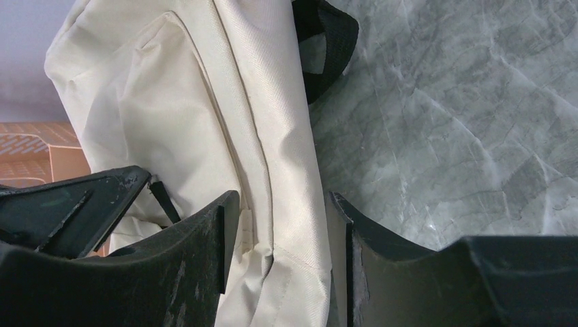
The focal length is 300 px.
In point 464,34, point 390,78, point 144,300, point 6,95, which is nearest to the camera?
point 144,300

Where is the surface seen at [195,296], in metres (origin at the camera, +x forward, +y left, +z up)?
(0.081, 0.027, -0.037)

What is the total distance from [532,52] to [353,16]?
0.319ft

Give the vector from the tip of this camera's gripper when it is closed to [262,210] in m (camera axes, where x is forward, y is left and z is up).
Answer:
(0.037, 0.015, -0.012)

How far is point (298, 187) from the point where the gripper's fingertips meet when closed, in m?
0.017

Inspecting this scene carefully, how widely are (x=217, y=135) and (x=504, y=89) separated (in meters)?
0.159

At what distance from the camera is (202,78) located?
0.621ft

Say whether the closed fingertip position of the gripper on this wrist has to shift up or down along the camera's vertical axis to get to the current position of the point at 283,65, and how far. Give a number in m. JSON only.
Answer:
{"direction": "up", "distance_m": 0.070}

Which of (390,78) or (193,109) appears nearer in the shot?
(390,78)

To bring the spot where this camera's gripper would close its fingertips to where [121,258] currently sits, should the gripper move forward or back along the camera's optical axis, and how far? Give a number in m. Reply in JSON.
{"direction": "back", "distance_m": 0.086}

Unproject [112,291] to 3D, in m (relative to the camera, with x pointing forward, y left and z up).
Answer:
(0.049, 0.030, -0.022)

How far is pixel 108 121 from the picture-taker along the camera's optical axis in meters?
0.254

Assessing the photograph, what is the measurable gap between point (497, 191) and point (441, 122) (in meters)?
0.043

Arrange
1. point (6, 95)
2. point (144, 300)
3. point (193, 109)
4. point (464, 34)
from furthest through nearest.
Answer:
point (6, 95) > point (193, 109) > point (464, 34) > point (144, 300)

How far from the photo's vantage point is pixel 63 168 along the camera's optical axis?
18.35 inches

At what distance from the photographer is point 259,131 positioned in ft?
0.562

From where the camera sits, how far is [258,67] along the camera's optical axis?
0.505 ft

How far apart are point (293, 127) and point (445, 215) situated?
96 millimetres

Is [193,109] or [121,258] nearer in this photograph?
[121,258]

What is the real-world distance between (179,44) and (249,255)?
0.478 feet

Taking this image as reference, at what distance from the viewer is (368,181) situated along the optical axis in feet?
0.622

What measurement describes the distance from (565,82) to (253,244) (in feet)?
0.600

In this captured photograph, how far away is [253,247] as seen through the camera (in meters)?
0.199

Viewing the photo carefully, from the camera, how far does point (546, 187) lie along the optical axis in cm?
13.0

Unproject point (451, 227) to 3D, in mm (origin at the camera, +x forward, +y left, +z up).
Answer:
(159, -85, -35)

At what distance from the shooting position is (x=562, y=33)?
0.121 meters

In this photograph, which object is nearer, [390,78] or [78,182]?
[390,78]
